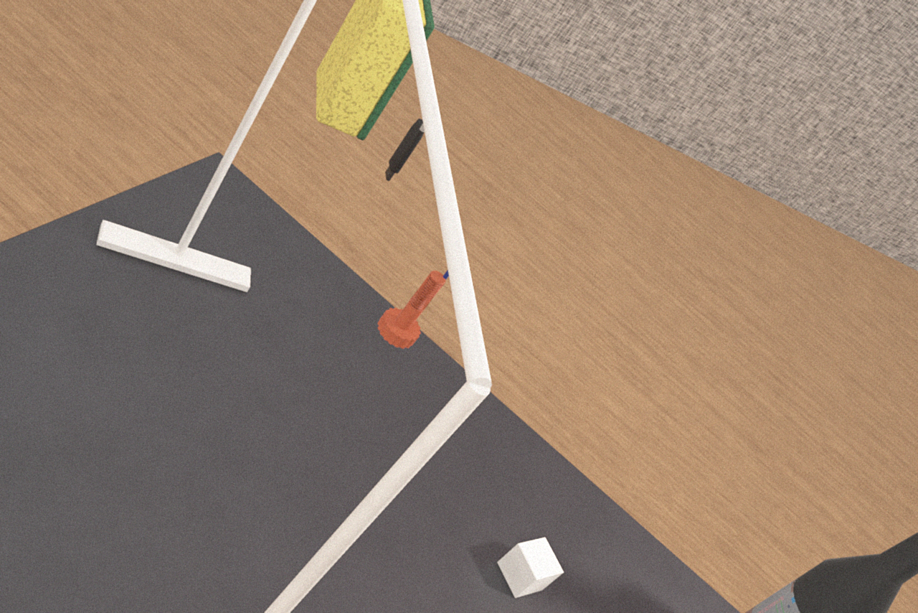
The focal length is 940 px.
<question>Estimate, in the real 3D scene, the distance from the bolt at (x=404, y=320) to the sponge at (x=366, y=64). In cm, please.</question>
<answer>27cm.</answer>
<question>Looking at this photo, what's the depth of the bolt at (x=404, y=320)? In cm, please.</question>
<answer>42cm.</answer>
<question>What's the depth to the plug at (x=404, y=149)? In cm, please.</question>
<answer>49cm.</answer>
